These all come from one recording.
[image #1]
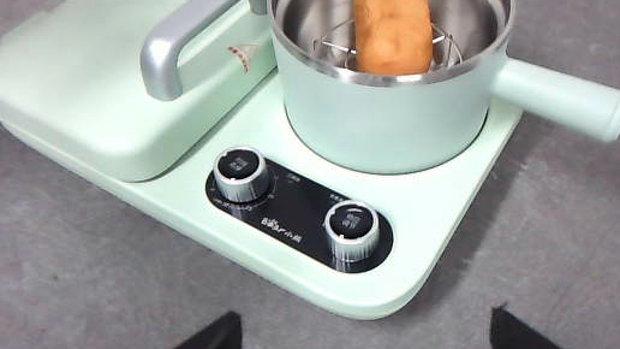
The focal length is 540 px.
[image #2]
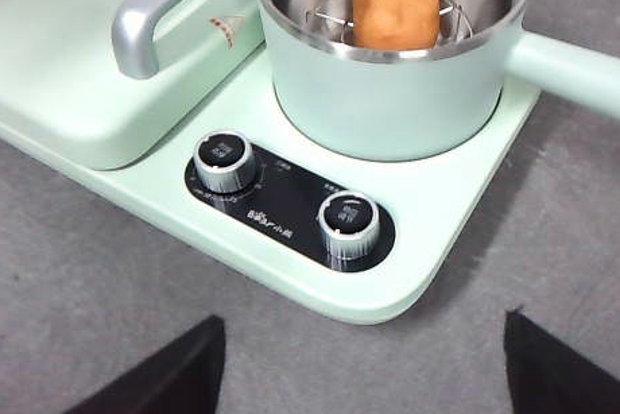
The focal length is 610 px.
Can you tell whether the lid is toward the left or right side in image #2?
left
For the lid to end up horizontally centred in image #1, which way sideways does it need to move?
right
